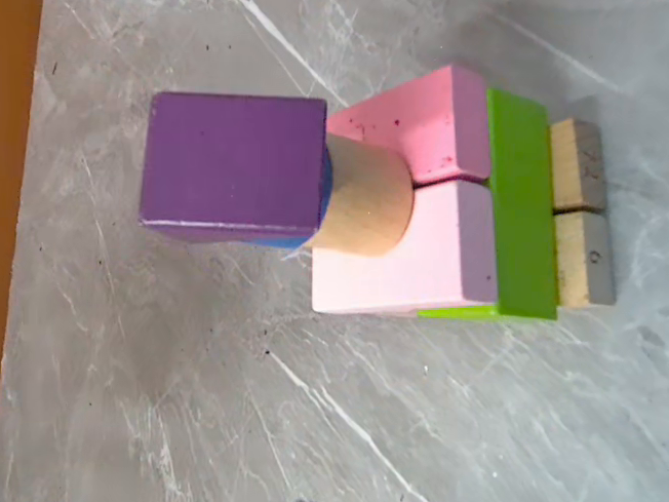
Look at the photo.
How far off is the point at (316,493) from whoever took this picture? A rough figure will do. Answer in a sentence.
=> The point at (316,493) appears at a camera distance of 304 mm.
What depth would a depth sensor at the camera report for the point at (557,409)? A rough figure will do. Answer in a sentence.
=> Relative to the camera, the point at (557,409) sits at a depth of 223 mm.
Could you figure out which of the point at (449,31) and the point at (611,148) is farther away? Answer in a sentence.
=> Looking at the point at (449,31) and the point at (611,148), the one further back is the point at (449,31).
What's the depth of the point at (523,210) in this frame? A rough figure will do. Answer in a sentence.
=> From where the picture was taken, the point at (523,210) is about 201 mm away.
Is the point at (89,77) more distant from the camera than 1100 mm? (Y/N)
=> N
